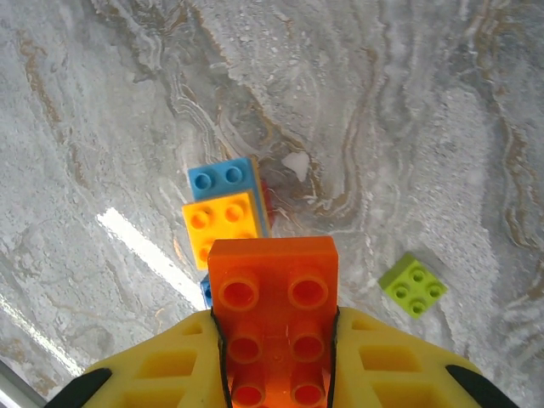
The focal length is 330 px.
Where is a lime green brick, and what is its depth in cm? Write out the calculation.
Position in the image: (412, 285)
Opposite edges: (396, 302), (428, 269)
Size in pixels = sqrt((428 - 396)**2 + (302 - 269)**2) = 46 px
Actual size ~ 3.1 cm
Depth = focal length * actual size / size in pixels = 330 * 3.1 / 46 = 22.2 cm
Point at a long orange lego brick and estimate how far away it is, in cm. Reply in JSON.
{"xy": [274, 297], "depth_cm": 8.5}
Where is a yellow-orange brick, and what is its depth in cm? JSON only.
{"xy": [223, 225], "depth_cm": 15.3}
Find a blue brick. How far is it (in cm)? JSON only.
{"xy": [223, 177], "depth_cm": 16.8}
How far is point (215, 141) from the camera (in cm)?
24.5
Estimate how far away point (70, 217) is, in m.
0.260
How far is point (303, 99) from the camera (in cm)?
23.7
